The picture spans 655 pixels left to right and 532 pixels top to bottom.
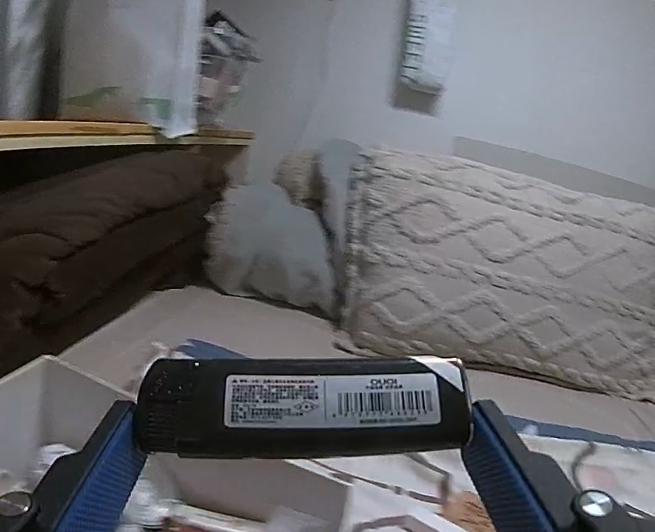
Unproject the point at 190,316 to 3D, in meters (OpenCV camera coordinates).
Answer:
(-0.233, 0.086, 0.787)

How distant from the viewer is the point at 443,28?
3.473 ft

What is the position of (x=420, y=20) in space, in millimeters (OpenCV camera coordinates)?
(239, -613, 1057)

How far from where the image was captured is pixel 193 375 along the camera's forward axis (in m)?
0.107

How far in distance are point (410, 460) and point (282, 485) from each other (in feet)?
0.772

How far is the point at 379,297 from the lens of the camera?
0.811 metres

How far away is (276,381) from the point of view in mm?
107

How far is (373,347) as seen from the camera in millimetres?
818

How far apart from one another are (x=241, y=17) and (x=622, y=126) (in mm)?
1133

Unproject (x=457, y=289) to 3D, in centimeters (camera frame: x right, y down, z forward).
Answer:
(22.3, 3.9, 79.6)

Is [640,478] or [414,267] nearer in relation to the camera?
[640,478]

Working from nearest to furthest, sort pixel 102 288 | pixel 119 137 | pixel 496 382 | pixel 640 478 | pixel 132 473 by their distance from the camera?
pixel 132 473, pixel 640 478, pixel 102 288, pixel 119 137, pixel 496 382

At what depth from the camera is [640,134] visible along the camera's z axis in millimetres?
1102

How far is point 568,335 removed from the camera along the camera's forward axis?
0.784m

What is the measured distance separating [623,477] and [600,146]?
97.9 centimetres

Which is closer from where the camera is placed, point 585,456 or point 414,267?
point 585,456

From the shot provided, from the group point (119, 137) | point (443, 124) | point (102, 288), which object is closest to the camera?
point (102, 288)

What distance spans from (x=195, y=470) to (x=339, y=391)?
26.4 centimetres

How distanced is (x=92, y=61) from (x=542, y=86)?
1094 mm

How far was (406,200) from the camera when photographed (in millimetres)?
820

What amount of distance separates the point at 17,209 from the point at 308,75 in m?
0.939

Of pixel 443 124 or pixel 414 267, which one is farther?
pixel 443 124

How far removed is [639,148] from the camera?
3.650 feet
